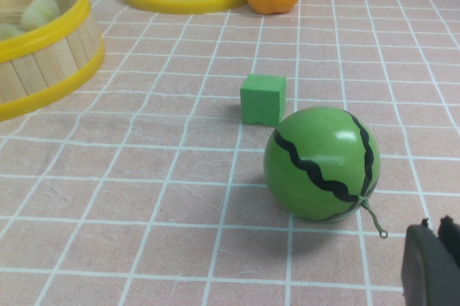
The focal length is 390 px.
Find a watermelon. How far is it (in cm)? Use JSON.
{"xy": [321, 163], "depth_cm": 22.2}
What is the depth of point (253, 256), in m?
0.26
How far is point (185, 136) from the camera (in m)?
0.34
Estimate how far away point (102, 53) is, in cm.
43.2
